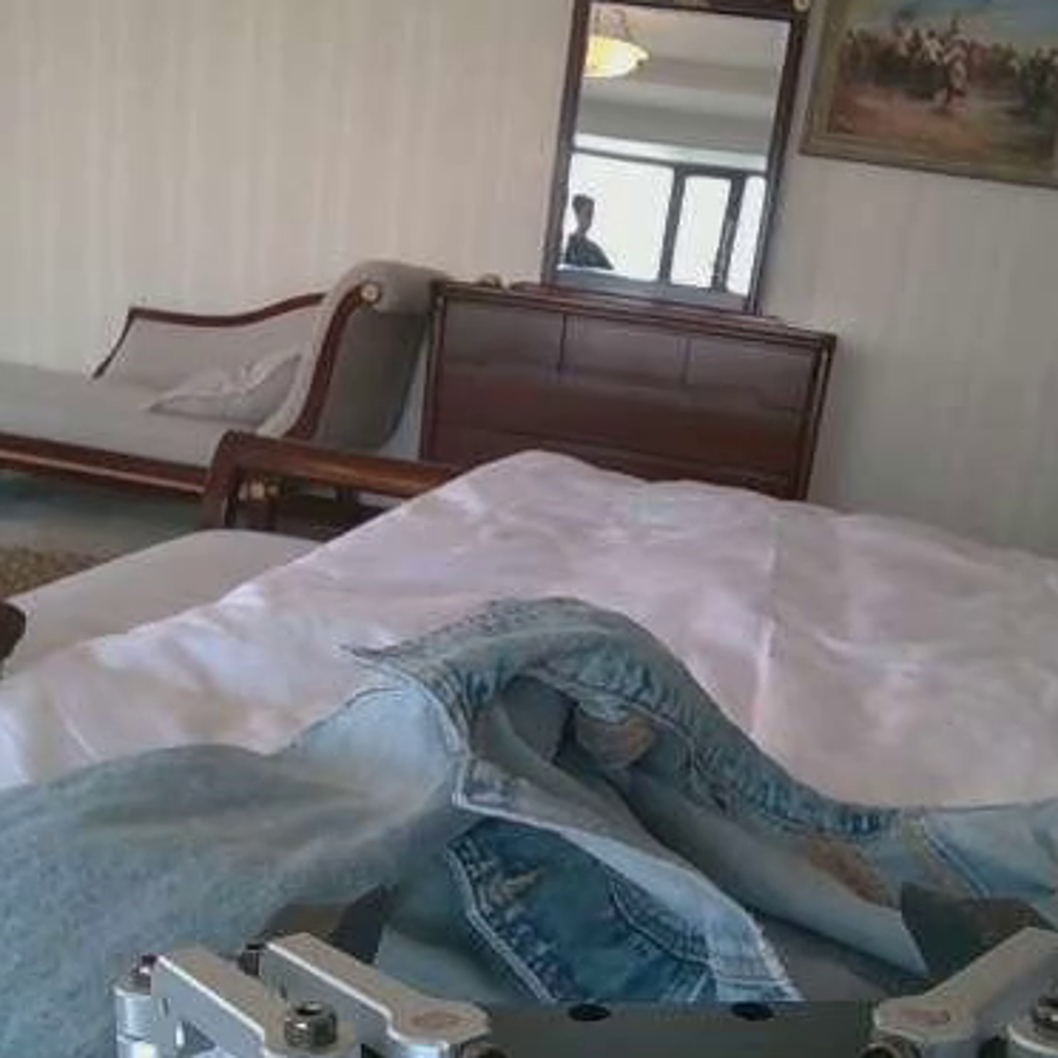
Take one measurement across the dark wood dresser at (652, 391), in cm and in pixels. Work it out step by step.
Physical size ≈ 112.1 cm
Opposite edges: (431, 370), (819, 407)
Size in the image = √((819 - 431)² + (407 - 370)²) = 390 px
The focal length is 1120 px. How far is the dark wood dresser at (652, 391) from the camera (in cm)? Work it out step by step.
Depth = focal length × physical size / size in the image = 1120 × 112.1 / 390 = 321.9 cm
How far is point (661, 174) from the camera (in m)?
3.456
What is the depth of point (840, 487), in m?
3.665
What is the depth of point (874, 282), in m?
3.481
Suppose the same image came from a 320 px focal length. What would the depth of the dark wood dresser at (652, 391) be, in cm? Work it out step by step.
Depth = focal length × physical size / size in the image = 320 × 112.1 / 390 = 92.0 cm
